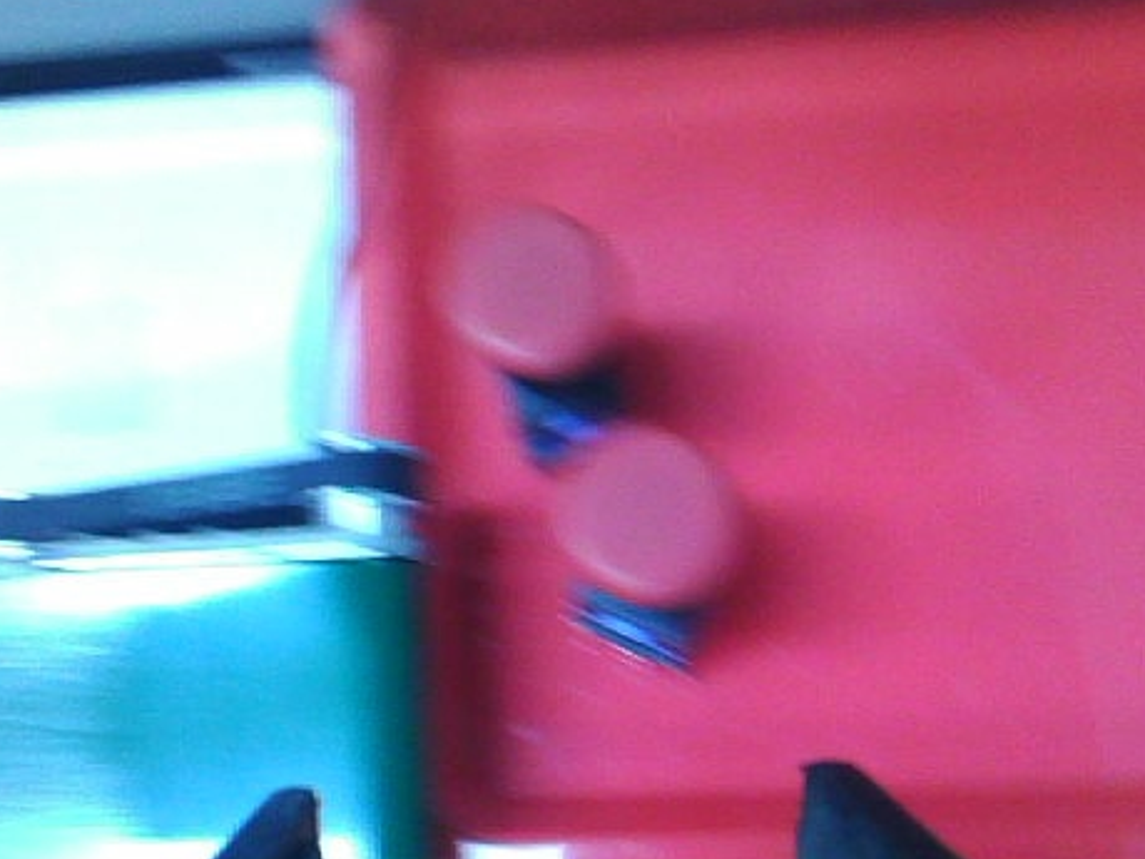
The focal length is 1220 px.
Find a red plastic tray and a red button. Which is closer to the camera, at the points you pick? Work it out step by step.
Red plastic tray: pixel (991, 292), depth ≈ 34.0 cm
Red button: pixel (648, 514), depth ≈ 25.3 cm
Depths: 25.3 < 34.0
Closer: red button
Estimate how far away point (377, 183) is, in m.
0.331
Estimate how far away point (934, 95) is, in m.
0.355
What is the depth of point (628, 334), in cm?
34.6
